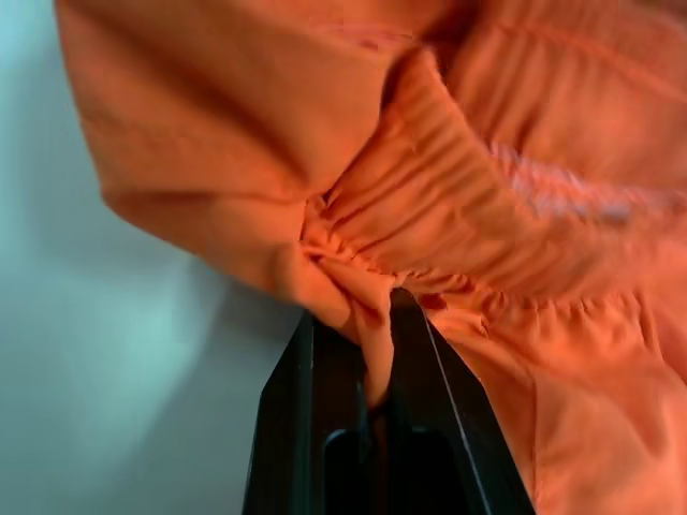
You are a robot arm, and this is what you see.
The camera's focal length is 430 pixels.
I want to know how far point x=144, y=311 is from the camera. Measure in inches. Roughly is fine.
About 3 inches.

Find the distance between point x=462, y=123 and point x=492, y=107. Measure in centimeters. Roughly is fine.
About 1 centimeter.

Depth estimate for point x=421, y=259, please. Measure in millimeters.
About 81 millimeters.

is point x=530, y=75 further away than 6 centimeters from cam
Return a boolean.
True

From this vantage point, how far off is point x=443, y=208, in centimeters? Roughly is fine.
About 8 centimeters.

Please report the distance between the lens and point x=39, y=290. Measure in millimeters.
About 75 millimeters.

